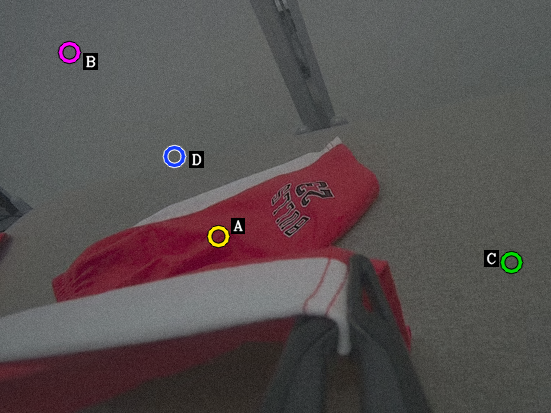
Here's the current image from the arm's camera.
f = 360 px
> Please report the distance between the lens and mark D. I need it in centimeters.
Approximately 93.3 cm.
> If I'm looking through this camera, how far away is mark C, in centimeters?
20.3 cm or so.
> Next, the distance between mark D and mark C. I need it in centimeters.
I get 84.0 cm.
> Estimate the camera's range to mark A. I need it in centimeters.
Mark A sits about 31.2 cm away.
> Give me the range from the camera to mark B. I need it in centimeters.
That's 81.3 cm.
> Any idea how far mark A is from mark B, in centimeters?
About 69.9 cm, straight-line.
